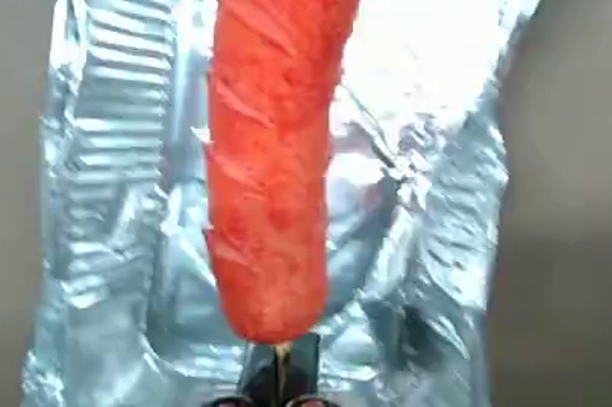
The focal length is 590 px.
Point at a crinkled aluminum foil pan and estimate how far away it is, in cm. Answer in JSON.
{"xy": [447, 127], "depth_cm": 18.6}
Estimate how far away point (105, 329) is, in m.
0.207
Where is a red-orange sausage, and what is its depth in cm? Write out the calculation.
Position in the image: (279, 106)
Edges: (208, 100), (327, 116)
Apparent size = sqrt((327 - 208)**2 + (116 - 100)**2) = 120 px
Physical size ~ 2.1 cm
Depth = focal length * physical size / apparent size = 590 * 2.1 / 120 = 10.3 cm
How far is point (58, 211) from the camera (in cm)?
19.7
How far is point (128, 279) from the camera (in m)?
0.211
